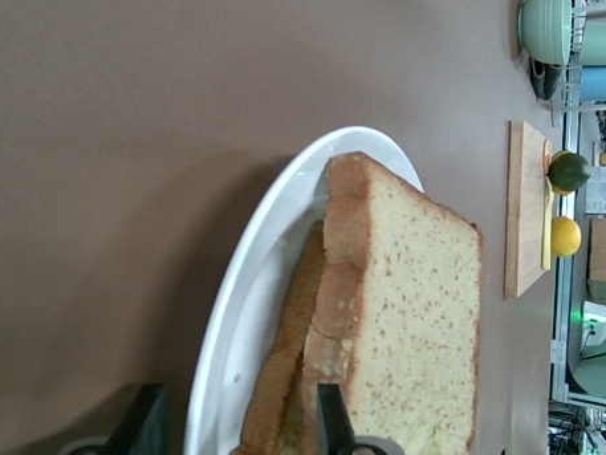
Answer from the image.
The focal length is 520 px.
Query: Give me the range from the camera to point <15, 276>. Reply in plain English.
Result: Close to 12.5 cm.
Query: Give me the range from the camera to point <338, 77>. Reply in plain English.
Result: Close to 26.8 cm.
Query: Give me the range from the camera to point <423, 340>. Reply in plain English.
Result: Close to 20.5 cm.
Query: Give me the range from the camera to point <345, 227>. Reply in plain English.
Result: Close to 18.6 cm.
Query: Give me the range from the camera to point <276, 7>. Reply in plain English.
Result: Close to 21.7 cm.
